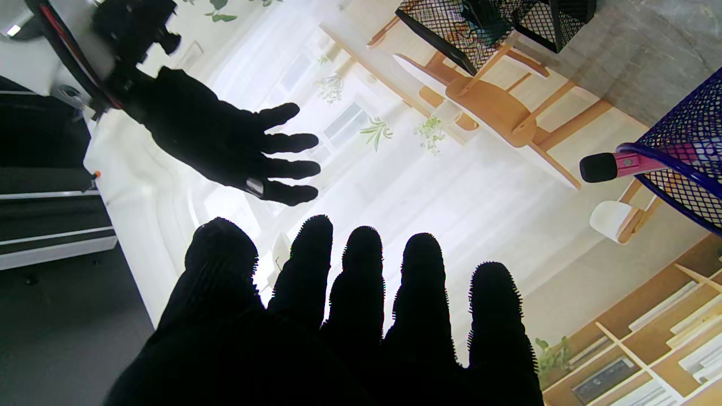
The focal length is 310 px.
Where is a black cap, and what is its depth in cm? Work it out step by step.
Pixel: (598, 165)
Endpoints: (596, 154), (600, 181)
Apparent size = √((600 − 596)² + (181 − 154)²) = 27 px
True size ≈ 1.7 cm
Distance = focal length × true size ÷ apparent size = 310 × 1.7 ÷ 27 = 19.5 cm
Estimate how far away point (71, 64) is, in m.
0.200
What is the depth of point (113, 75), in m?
0.222
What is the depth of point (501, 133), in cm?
47.7
